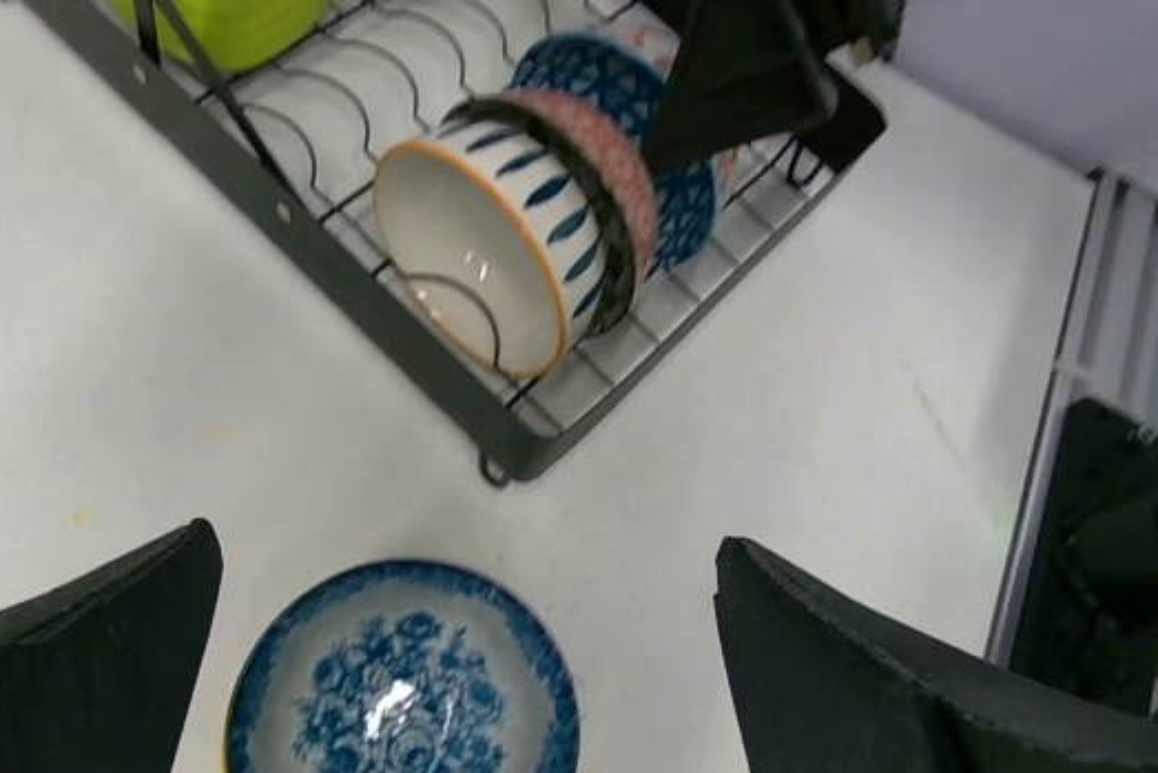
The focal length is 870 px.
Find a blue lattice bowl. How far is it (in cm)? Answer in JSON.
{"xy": [401, 718], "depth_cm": 33.6}
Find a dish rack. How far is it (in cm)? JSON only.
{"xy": [288, 134], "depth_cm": 43.7}
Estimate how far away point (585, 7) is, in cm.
50.1
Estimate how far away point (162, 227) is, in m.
0.418
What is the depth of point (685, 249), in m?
0.409
